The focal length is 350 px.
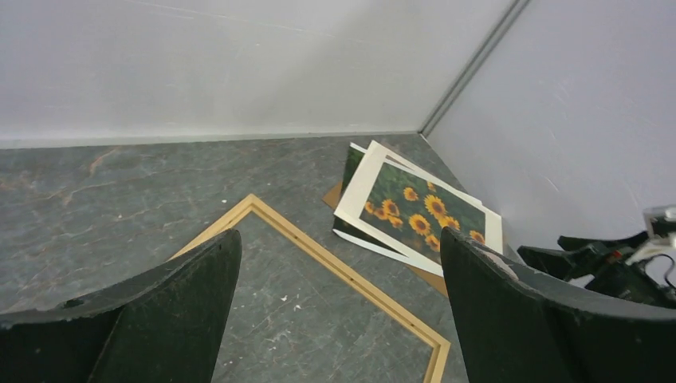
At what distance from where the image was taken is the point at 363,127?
928 millimetres

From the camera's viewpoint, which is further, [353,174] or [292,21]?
[353,174]

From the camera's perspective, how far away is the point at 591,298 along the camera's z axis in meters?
0.08

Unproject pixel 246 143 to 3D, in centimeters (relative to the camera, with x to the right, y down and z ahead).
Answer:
(-20.3, -10.4, 72.0)

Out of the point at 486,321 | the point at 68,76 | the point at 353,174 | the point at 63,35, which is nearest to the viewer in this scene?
the point at 486,321

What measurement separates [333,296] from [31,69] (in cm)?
55.0

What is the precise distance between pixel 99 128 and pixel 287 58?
350 mm

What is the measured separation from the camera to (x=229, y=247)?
0.435ft

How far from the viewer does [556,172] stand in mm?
791

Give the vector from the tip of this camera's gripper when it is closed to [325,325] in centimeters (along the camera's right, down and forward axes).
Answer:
(-2.6, 18.7, 38.6)

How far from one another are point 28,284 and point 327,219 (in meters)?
0.44

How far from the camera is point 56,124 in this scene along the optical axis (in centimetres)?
54.7

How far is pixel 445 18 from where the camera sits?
2.482ft

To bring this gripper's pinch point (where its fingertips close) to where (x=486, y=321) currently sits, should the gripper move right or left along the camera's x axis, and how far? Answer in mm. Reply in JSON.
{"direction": "right", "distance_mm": 44}

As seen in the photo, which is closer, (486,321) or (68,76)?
(486,321)

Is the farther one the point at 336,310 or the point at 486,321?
the point at 336,310

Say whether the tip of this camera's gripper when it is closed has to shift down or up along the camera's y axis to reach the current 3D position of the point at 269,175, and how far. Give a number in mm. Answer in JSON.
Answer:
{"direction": "up", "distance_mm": 52}

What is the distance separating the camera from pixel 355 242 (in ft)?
2.18

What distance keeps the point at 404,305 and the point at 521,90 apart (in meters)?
0.59

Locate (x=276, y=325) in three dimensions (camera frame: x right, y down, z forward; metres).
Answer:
(-0.099, 0.195, 0.505)

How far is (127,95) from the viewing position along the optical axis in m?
0.56

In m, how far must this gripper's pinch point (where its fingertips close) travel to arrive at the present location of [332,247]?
0.49

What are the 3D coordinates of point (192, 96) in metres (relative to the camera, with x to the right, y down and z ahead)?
(-0.275, -0.174, 0.624)

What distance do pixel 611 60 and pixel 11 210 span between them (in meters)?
1.05

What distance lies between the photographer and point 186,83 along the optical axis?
59.6 cm

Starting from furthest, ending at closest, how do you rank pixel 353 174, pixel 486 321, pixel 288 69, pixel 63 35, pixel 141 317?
pixel 353 174
pixel 288 69
pixel 63 35
pixel 486 321
pixel 141 317
